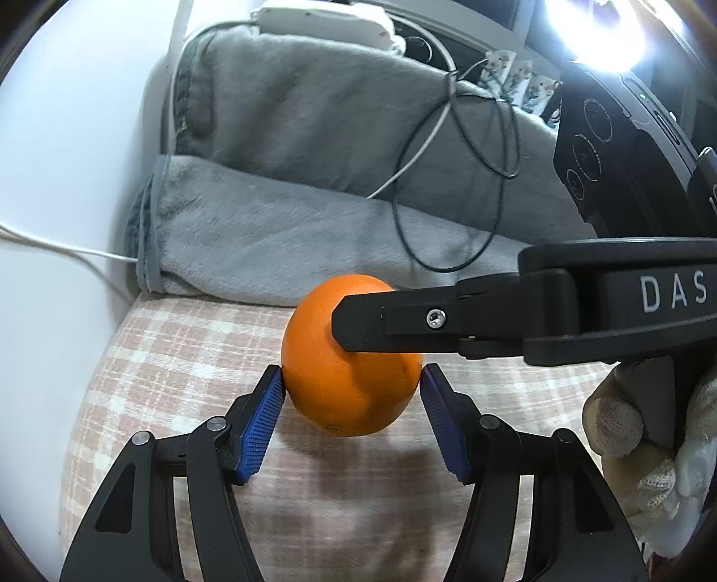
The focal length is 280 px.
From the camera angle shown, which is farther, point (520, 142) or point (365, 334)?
point (520, 142)

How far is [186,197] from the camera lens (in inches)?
6.46

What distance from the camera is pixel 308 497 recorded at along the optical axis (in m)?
0.111

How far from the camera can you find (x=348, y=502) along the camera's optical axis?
0.370ft

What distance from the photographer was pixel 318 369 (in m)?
0.094

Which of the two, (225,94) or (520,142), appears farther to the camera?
(520,142)

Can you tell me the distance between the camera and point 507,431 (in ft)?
0.213

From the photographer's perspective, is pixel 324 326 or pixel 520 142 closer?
pixel 324 326

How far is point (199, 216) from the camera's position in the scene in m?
0.170

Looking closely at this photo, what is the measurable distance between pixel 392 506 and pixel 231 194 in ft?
0.752

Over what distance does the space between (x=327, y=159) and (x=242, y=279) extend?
11.7 cm

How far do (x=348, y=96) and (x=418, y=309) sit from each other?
18.8 cm

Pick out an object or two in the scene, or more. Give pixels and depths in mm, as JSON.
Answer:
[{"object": "checked cloth", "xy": [170, 358], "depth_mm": 146}]

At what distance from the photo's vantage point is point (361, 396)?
92 millimetres

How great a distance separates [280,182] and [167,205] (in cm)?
9.2

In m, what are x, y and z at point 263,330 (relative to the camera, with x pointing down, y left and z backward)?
(0.023, 0.062, -0.183)

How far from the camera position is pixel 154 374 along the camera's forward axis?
134 millimetres

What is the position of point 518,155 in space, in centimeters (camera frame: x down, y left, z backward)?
(-13.4, -15.5, -20.0)
